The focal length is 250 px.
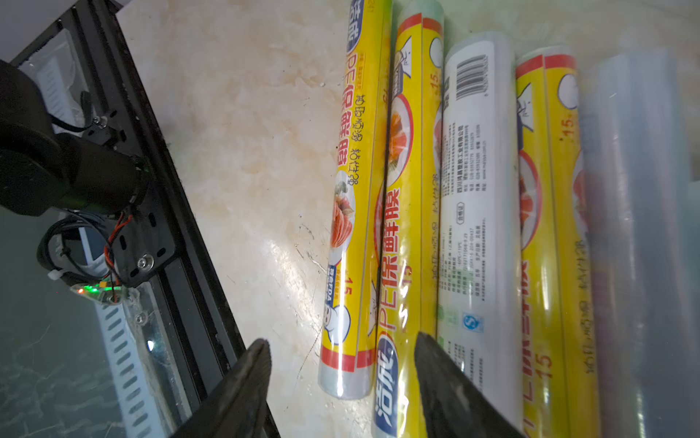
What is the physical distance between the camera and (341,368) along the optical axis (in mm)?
164

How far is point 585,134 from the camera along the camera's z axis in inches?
6.41

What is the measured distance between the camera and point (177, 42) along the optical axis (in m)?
0.305

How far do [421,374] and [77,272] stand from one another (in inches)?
14.12

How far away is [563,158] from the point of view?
0.156 m

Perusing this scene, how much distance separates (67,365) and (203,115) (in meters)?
0.281

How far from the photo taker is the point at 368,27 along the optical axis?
204 mm

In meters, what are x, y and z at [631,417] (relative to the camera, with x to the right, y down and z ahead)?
(0.156, 0.104, 0.132)

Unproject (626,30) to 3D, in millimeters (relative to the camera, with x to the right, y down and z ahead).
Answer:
(229, -133, 196)

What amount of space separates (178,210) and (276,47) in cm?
19.4

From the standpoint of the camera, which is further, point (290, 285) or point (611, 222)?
point (290, 285)

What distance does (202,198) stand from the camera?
10.14 inches

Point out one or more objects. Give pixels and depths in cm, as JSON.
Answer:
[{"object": "desk", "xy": [246, 152], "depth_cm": 25.5}, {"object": "outermost yellow roll", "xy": [352, 190], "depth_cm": 18.3}]

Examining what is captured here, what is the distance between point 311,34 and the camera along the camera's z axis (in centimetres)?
26.2

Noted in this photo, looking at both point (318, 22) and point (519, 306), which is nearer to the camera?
point (519, 306)

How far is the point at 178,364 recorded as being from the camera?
8.99 inches

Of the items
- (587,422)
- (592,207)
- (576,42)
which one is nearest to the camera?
(587,422)

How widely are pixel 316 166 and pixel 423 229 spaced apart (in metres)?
0.117
